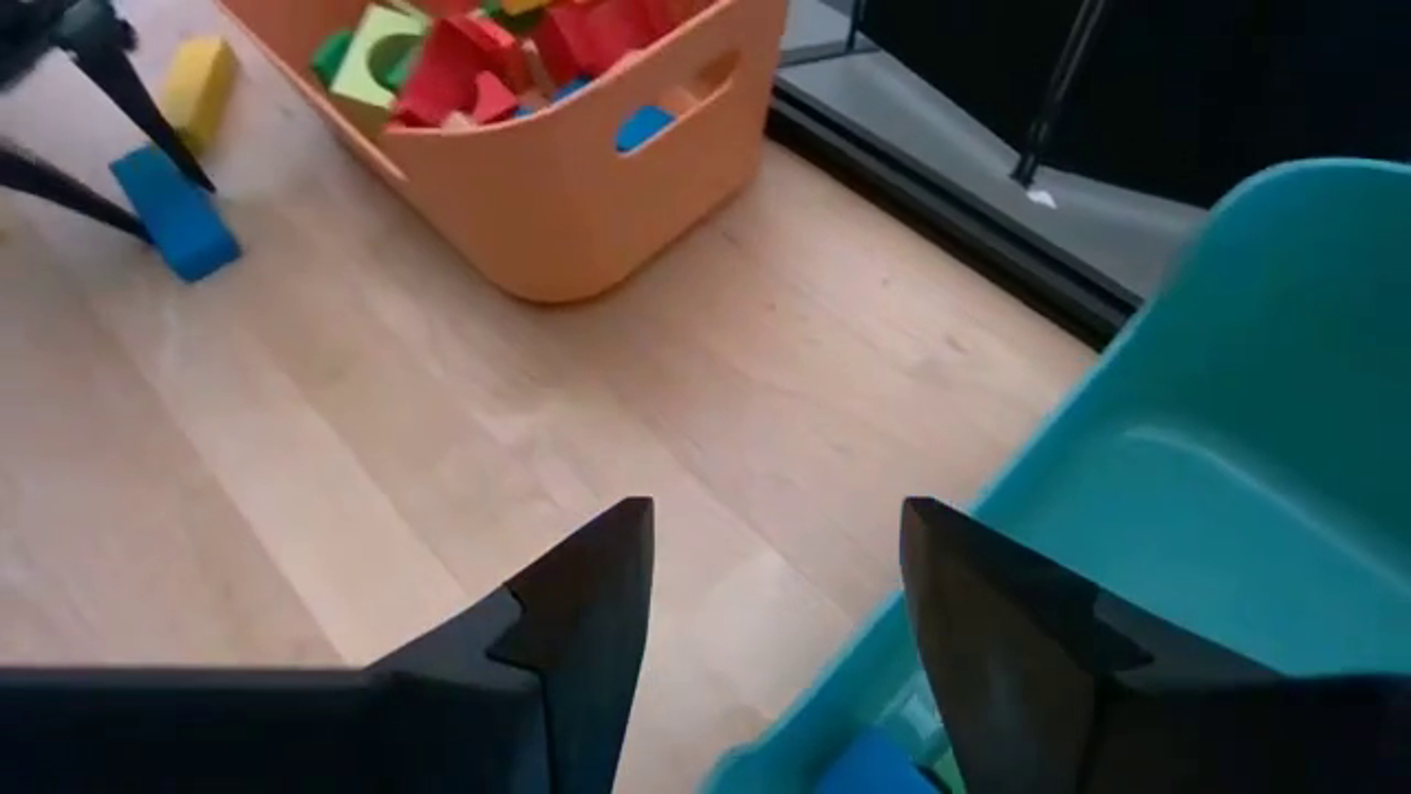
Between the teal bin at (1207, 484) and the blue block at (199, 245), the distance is 451mm.
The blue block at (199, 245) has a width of 30mm.
